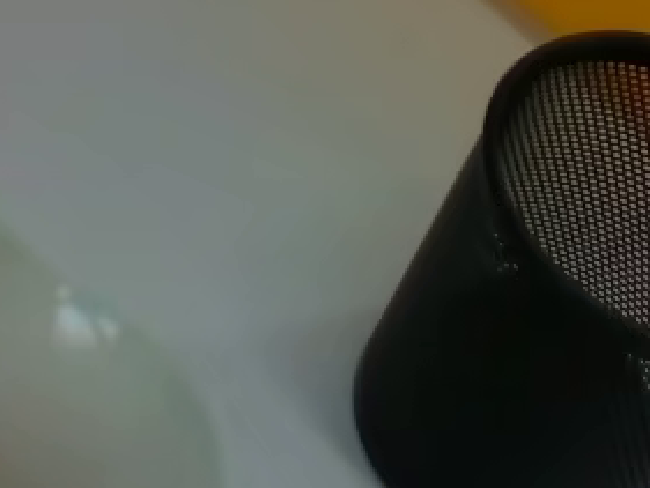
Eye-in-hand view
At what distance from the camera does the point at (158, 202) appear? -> It's roughly 380 mm from the lens.
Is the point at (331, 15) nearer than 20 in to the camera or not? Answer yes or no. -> Yes
